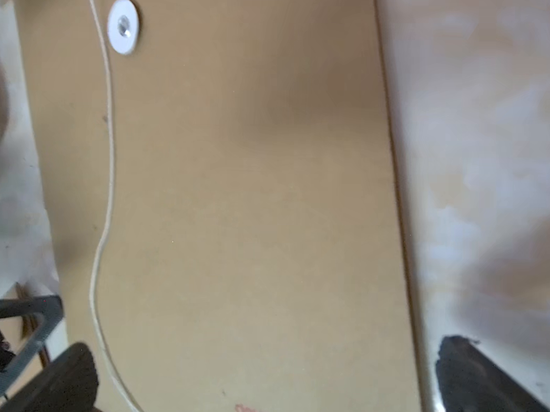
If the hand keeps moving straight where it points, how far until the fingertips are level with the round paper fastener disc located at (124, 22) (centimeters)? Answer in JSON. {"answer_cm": 11.6}
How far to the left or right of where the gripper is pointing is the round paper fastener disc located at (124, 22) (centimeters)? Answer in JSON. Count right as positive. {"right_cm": -6.9}
